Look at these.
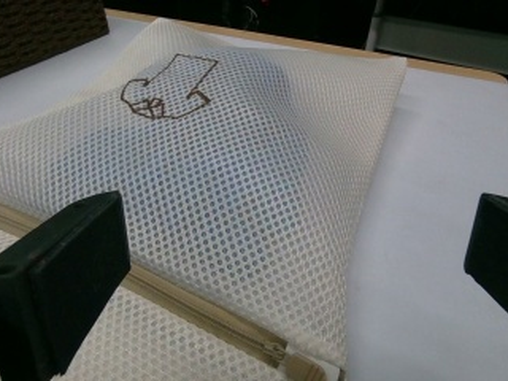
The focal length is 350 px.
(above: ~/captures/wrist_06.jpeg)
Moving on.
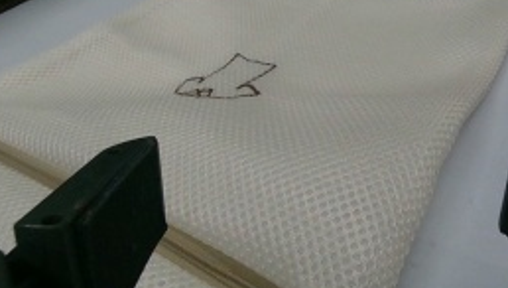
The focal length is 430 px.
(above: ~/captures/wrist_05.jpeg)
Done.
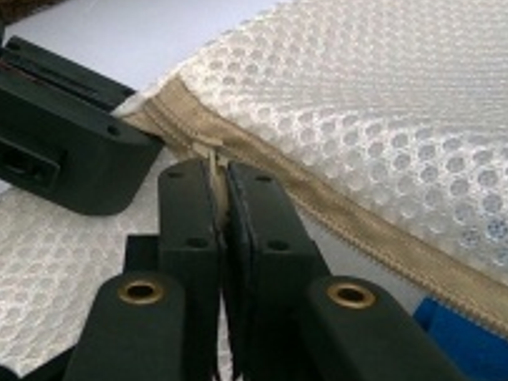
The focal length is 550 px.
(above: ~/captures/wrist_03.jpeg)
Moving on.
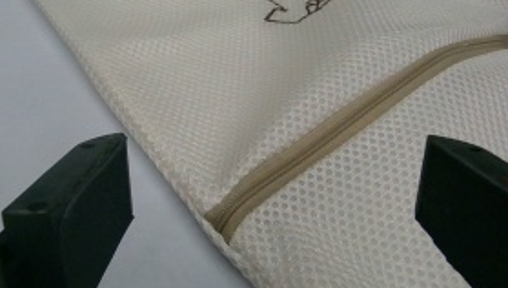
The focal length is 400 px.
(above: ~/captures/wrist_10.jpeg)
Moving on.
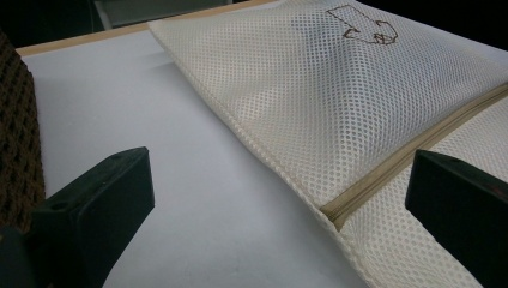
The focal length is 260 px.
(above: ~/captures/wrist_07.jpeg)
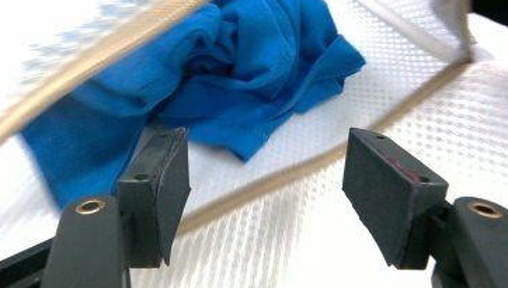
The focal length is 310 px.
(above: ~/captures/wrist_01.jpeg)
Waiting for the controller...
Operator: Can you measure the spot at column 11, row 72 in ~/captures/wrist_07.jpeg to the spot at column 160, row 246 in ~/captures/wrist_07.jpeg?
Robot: around 211 millimetres
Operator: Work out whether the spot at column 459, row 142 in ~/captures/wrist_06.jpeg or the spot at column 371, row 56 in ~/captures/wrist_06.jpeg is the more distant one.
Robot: the spot at column 371, row 56 in ~/captures/wrist_06.jpeg
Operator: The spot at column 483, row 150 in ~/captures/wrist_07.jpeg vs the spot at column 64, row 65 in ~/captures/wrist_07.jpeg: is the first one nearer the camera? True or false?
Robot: true
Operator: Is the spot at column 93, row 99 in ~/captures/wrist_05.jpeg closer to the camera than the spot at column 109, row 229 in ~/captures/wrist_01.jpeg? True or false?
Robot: false
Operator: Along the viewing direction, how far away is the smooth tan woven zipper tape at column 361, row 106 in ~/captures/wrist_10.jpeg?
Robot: around 207 millimetres
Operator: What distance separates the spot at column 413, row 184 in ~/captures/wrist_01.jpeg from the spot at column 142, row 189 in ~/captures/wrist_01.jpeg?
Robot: around 63 millimetres
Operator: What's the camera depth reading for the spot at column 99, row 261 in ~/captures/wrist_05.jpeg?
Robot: around 74 millimetres
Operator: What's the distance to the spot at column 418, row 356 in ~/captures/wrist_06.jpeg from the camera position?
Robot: around 165 millimetres
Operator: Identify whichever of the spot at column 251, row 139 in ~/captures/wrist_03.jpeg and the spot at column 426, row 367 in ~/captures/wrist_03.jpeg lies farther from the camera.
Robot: the spot at column 251, row 139 in ~/captures/wrist_03.jpeg
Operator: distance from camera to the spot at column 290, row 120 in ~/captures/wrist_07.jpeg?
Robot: around 237 millimetres
